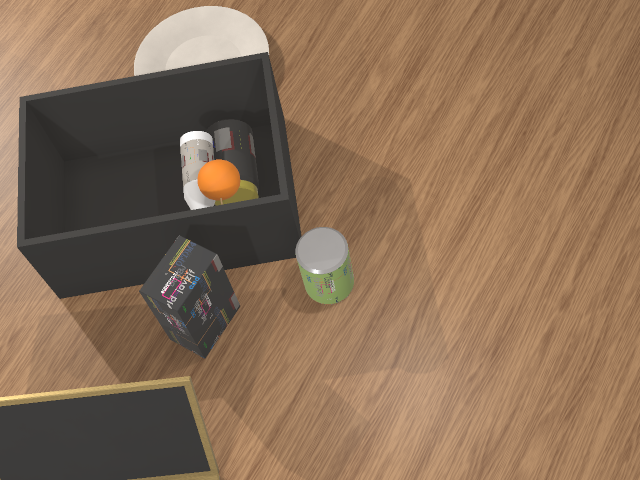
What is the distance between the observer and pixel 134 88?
1471mm

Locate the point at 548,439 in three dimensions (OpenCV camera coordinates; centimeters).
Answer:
(30.6, 26.7, 130.6)

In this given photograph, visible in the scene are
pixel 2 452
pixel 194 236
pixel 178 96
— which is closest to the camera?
pixel 2 452

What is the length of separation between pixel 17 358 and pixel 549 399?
773 millimetres

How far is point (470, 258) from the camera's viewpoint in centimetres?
144.6

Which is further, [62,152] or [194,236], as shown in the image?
[62,152]

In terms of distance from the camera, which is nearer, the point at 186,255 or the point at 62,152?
the point at 186,255

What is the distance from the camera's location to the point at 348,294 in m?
1.432

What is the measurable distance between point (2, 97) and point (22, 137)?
30.1cm

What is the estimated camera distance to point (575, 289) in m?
1.404

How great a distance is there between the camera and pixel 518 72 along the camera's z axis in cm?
159.4

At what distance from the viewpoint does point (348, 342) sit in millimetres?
1404

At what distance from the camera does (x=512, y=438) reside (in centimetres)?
131.2

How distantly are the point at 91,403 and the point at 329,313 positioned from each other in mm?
374

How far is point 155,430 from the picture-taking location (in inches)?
49.79

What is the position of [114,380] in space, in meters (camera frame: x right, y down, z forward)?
(-0.298, 0.204, 1.417)

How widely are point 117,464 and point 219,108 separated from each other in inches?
22.49
